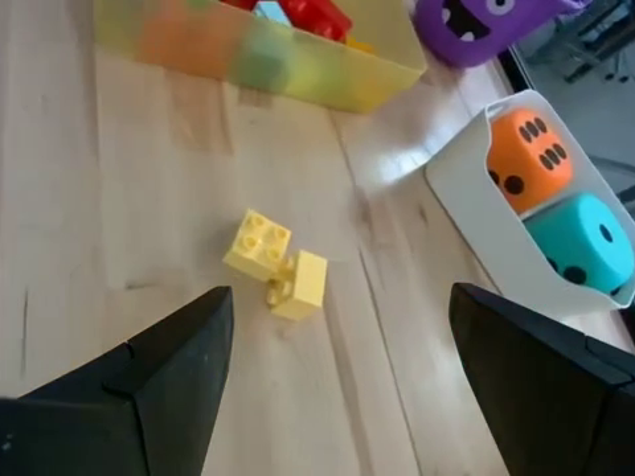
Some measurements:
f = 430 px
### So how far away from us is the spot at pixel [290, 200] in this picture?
31.0 cm

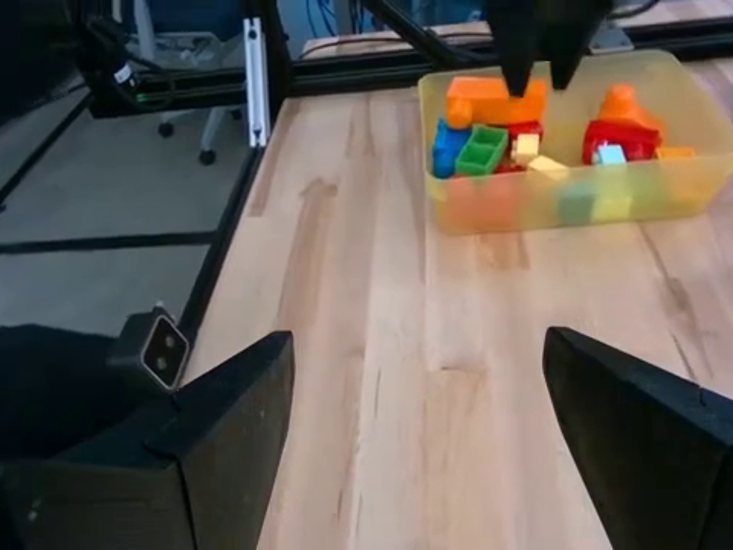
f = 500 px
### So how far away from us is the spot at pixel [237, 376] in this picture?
8.2 cm

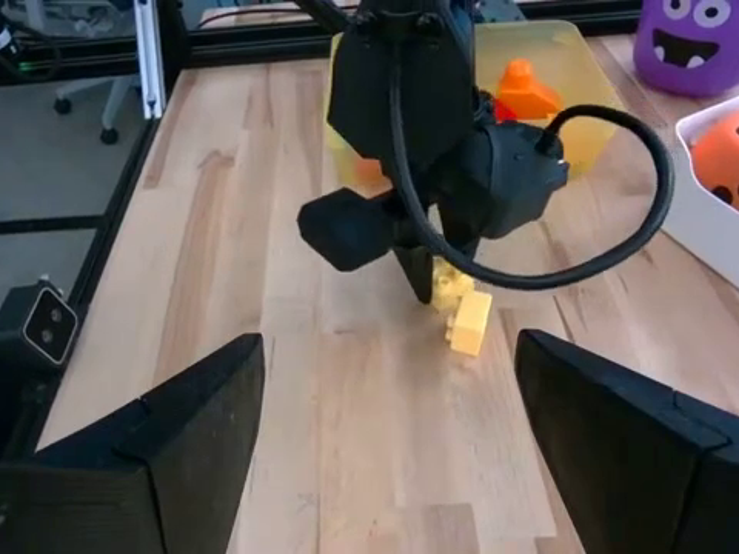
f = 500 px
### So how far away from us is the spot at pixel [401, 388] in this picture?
33.7 cm

